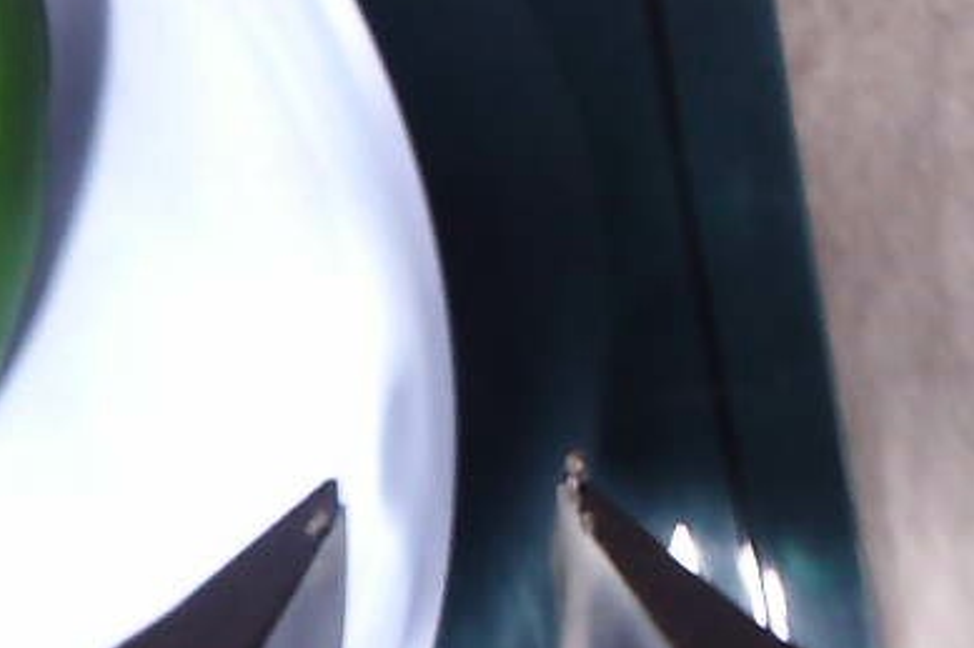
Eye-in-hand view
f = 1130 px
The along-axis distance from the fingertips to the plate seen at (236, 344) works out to 27 mm.
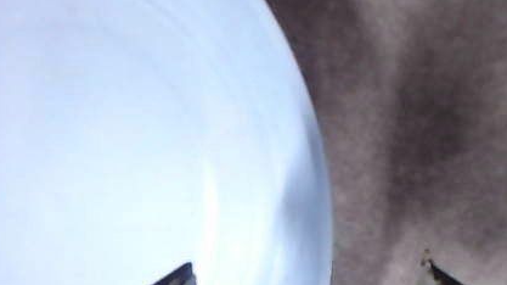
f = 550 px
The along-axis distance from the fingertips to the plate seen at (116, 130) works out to 45 mm.
